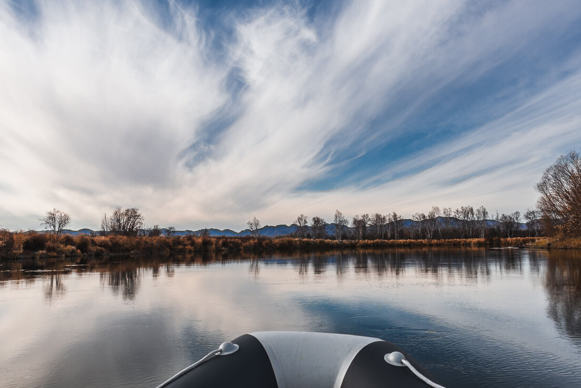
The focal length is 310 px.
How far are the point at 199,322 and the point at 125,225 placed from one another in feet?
155

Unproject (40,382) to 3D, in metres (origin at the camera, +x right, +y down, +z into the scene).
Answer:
(-2.58, 1.95, 3.25)

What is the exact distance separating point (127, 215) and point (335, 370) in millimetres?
51293

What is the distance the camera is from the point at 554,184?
108 feet

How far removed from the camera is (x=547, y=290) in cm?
813

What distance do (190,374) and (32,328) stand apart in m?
5.02

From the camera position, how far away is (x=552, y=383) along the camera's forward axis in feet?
10.1

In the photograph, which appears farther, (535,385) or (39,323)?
(39,323)

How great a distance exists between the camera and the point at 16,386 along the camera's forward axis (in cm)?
319

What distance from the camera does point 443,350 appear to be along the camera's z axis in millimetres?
4055

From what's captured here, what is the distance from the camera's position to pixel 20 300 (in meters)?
7.52

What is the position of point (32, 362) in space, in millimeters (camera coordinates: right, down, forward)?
(-3136, 2052, 3820)

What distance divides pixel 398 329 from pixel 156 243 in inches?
1274

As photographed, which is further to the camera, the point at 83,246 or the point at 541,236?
the point at 541,236

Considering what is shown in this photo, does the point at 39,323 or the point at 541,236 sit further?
the point at 541,236

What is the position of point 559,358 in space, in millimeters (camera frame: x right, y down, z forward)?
(3175, 1940, 3718)

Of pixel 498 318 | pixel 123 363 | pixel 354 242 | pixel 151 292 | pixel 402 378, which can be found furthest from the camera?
pixel 354 242

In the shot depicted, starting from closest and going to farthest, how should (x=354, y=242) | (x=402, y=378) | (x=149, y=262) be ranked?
(x=402, y=378) < (x=149, y=262) < (x=354, y=242)

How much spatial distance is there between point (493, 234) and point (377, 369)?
83.2m

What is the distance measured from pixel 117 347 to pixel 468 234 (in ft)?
283

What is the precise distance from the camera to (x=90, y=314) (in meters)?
6.24

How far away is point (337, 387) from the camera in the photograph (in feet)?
7.43

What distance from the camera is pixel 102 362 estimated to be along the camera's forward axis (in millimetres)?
3752
